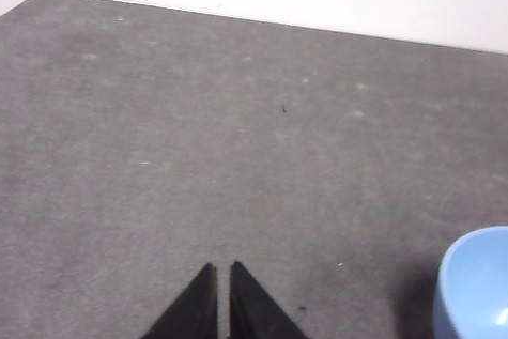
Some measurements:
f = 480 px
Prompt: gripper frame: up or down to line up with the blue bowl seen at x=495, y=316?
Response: The gripper should go down.

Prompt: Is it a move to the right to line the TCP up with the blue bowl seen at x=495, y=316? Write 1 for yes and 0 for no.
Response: 1

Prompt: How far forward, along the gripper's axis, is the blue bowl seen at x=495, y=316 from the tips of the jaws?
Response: Estimated 4.6 inches.

